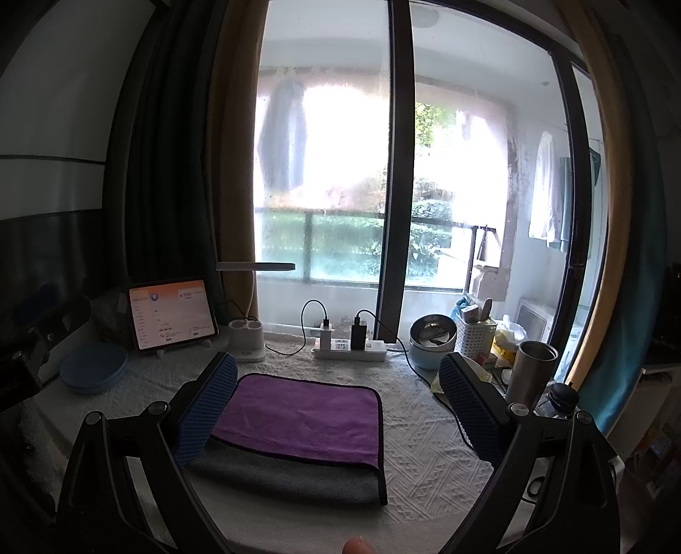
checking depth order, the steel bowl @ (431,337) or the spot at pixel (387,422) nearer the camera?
It looks like the spot at pixel (387,422) is nearer.
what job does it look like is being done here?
It looks like a cloth is being folded or unfolded on the table.
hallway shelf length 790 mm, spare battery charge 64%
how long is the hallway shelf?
790 mm
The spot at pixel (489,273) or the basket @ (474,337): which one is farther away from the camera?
The more distant is the spot at pixel (489,273).
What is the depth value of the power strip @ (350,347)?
It's about 66.9cm away.
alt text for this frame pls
A two-jawed gripper reaches over a cloth-covered table by a bright window, with a folded purple and grey cloth in front of it.
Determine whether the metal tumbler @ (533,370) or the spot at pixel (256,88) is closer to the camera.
The metal tumbler @ (533,370), by the look of it.
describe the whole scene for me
A table with a white textured cover stands in front of a large sliding window with curtains on both sides. A purple and grey cloth lies in the middle between two gripper jaws, with a lit tablet and a blue round item to the left. Along the back and right are a power strip with chargers, bowls, a white basket of items and a metal tumbler.
